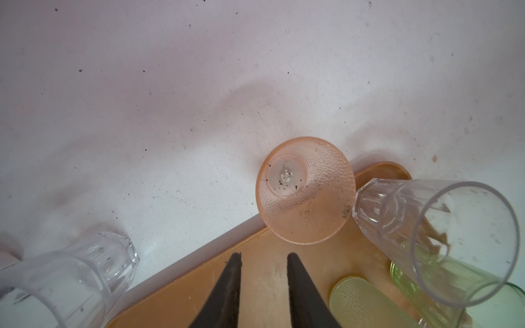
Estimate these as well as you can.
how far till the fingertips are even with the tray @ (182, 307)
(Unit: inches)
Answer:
The forward offset of the tray @ (182, 307) from the gripper's fingertips along the approach axis is 2.2in.
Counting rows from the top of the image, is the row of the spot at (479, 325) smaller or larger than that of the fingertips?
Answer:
The row number is larger for the spot at (479, 325).
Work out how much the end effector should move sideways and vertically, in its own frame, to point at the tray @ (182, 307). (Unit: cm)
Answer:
Aligning the claw with the tray @ (182, 307) in gripper coordinates takes 9.0cm left and 14.1cm down.
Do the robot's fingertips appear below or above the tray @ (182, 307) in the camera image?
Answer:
In the camera image, the robot's fingertips are above the tray @ (182, 307).
